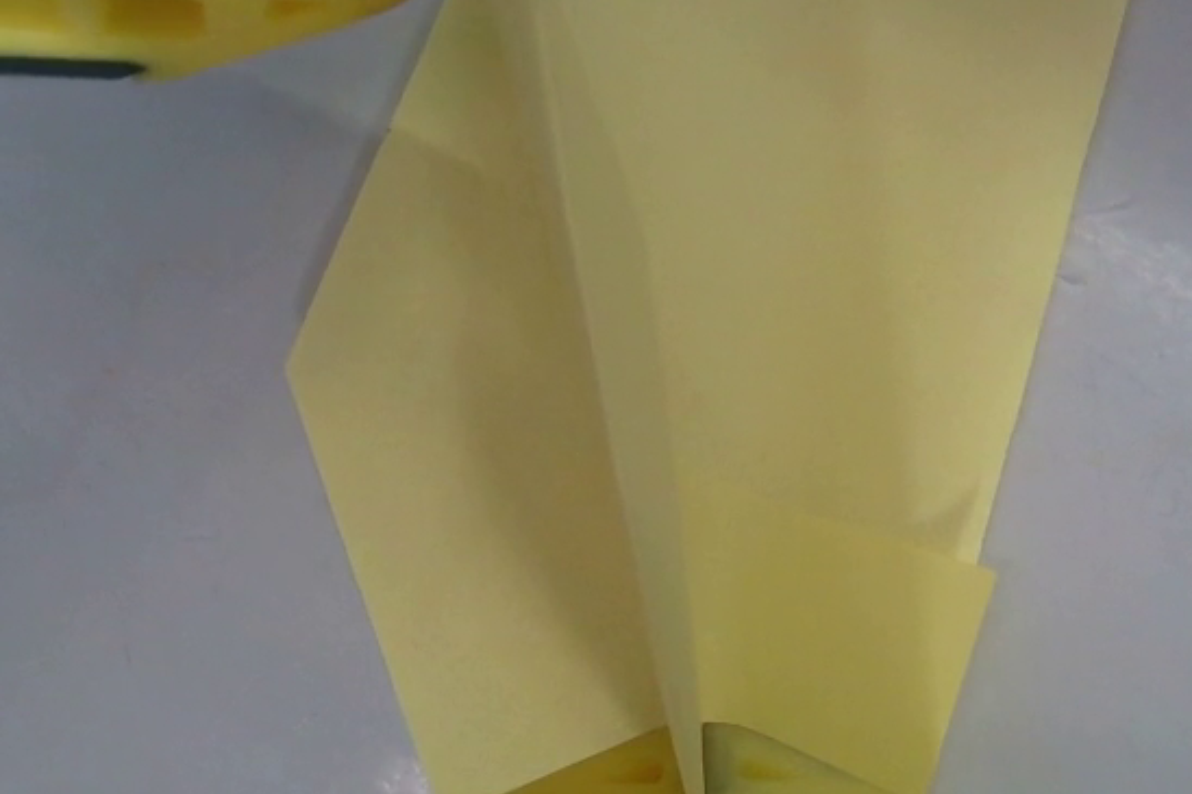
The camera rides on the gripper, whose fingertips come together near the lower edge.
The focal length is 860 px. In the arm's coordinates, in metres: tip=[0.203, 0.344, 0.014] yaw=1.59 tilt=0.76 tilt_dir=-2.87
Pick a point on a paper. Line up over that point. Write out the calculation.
Paper: at (766, 179)
Where the gripper would land: (711, 770)
Gap right in the picture ≈ 0.008 m
Gap up in the picture ≈ 0.075 m
Picture right, in the arm's axes = (cos(yaw), sin(yaw)) = (cos(1.59), sin(1.59)) = (-0.019, 1.000)
Picture up, in the arm's axes = (-sin(yaw), cos(yaw)) = (-1.000, -0.019)
Move = gap right · picture right + gap up · picture up = 0.008 · (-0.019, 1.000) + 0.075 · (-1.000, -0.019) = (-0.075, 0.007) m
Target = tip + move = (0.203, 0.344) + (-0.075, 0.007) = (0.128, 0.351) m
Distance to move = √((-0.075)² + 0.007²) = 0.075 m
Already lined up (within 0.02 m)? 0.075 ≥ 0.02, so no
